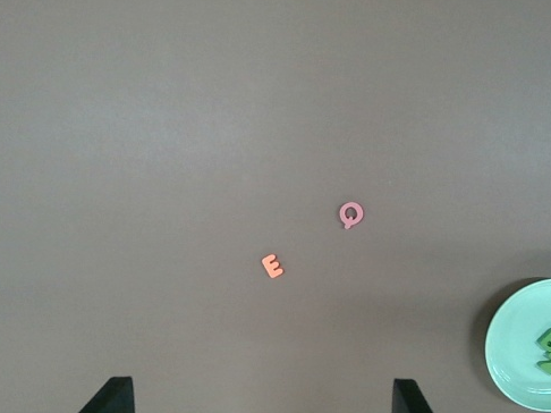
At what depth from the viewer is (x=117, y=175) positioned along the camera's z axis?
2.142 ft

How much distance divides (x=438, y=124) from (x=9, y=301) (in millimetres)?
691

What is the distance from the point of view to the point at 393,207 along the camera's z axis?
62.6 centimetres

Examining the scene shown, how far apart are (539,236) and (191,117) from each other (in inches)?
20.76

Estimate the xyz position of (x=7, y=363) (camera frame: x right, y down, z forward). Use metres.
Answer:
(-0.421, 0.247, 0.684)

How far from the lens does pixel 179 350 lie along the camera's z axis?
66.3 cm

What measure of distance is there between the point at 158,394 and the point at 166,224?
0.877ft

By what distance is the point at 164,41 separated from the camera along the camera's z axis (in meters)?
0.636

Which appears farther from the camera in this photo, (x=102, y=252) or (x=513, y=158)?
(x=102, y=252)

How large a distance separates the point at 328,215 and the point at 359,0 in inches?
11.66

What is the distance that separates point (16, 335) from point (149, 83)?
1.436 feet

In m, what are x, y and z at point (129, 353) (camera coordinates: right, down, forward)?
(-0.225, 0.227, 0.669)

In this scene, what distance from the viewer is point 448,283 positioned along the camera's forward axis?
62.7cm

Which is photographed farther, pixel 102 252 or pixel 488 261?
pixel 102 252

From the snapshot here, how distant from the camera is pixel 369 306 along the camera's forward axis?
2.092 feet

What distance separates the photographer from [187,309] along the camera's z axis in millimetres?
658

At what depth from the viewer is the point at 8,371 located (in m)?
0.685

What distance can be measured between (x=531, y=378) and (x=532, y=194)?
0.273 meters

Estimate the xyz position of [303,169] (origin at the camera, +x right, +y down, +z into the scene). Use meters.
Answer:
(0.040, -0.052, 0.633)

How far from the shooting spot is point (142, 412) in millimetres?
673
